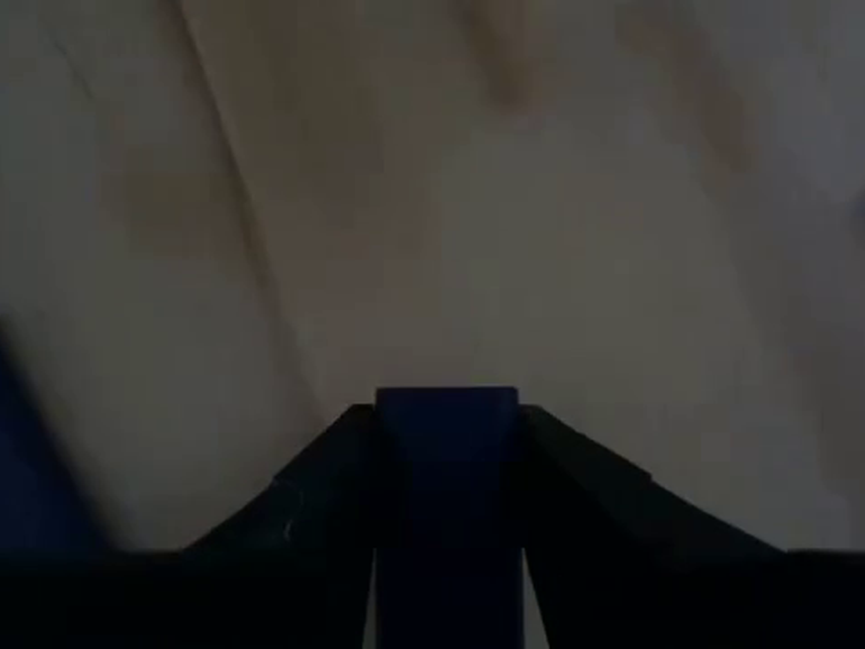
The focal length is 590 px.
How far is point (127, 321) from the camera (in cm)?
14.6
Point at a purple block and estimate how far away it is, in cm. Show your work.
Location: (449, 471)
Endpoints: (391, 518), (511, 517)
Span in pixels = sqrt((511 - 391)^2 + (518 - 517)^2) = 120 px
Actual span: about 1.9 cm
Distance = focal length * actual span / span in pixels = 590 * 1.9 / 120 = 9.3 cm
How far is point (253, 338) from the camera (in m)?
0.146
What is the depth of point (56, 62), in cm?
16.0
